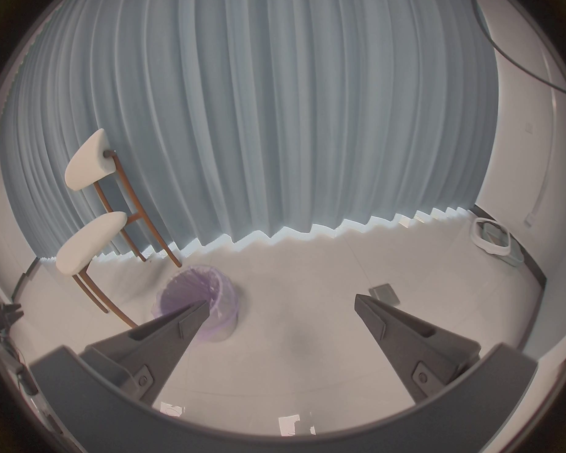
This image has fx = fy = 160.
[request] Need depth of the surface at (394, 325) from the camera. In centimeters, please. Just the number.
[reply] 5.6
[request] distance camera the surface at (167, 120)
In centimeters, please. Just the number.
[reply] 50.5
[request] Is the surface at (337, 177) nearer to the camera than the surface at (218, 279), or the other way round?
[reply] surface at (218, 279)
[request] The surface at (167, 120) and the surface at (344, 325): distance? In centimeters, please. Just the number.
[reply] 111.3
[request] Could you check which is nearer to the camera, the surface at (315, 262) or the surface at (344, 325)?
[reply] surface at (344, 325)
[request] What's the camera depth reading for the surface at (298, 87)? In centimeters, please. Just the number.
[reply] 49.9
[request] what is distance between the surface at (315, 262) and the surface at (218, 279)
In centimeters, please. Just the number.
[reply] 49.5
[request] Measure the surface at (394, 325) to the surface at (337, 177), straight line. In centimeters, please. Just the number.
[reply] 79.1
